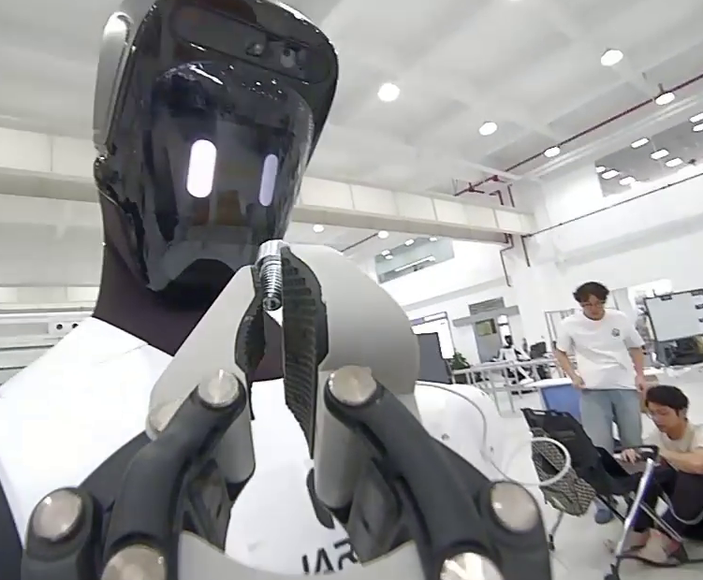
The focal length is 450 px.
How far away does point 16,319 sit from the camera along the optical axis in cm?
497.5

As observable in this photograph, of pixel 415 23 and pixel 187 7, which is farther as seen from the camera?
pixel 415 23

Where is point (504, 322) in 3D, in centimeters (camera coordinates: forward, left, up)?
(700.7, -222.3, -49.7)

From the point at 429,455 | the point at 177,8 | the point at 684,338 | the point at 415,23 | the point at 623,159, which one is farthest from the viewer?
the point at 623,159

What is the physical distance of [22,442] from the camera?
8.34 inches

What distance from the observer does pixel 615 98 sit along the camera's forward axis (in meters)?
6.105

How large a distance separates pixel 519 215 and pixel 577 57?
297.9 centimetres

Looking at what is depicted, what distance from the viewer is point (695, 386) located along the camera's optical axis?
4359 millimetres

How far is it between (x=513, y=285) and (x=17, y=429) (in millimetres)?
7661

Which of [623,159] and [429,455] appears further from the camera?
[623,159]

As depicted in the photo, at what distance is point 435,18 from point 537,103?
221.9 cm

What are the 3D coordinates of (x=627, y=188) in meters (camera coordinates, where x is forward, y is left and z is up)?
(6.893, -4.064, 1.507)

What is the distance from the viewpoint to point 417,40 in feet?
15.172

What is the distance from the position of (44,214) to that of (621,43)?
6929mm

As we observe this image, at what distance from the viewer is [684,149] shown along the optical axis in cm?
634.8

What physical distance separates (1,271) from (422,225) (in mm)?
5694

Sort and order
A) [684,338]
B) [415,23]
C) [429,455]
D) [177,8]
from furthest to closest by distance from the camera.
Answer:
[684,338] → [415,23] → [177,8] → [429,455]

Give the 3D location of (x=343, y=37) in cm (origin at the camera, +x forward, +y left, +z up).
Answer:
(439.0, 12.2, 251.1)

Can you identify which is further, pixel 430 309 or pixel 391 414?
pixel 430 309

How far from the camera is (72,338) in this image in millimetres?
293

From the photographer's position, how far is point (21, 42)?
3.597m

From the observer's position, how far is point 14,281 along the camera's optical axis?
518.4cm

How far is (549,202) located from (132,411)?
326.71 inches
